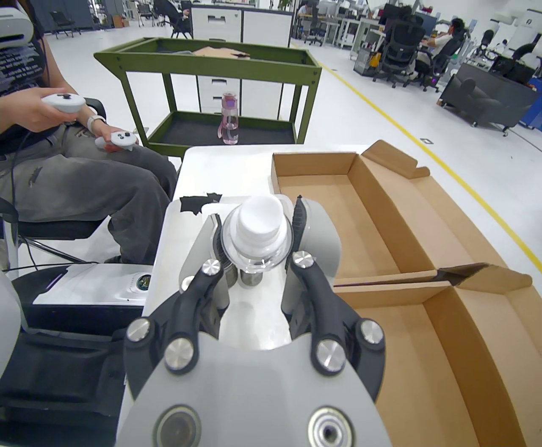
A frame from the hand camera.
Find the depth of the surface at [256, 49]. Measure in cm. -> 83.5 centimetres
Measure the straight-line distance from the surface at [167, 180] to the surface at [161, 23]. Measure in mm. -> 7045 millimetres
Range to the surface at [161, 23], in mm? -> 5025 millimetres
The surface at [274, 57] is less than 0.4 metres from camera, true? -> no
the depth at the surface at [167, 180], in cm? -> 67.4 centimetres
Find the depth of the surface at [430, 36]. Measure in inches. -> 118.9 inches
